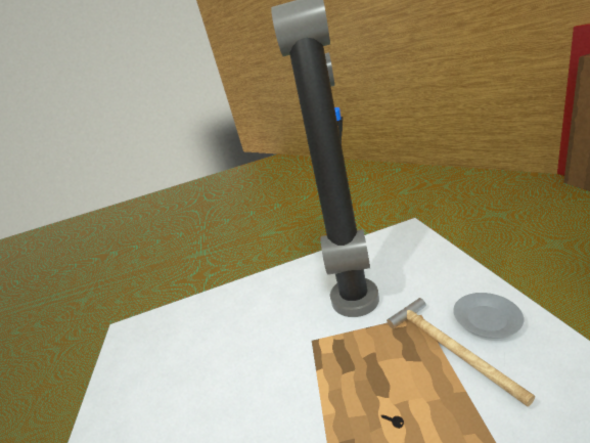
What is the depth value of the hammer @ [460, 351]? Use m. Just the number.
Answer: 0.732
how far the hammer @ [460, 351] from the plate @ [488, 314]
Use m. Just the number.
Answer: 0.153
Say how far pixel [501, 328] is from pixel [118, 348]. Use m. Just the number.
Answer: 1.047
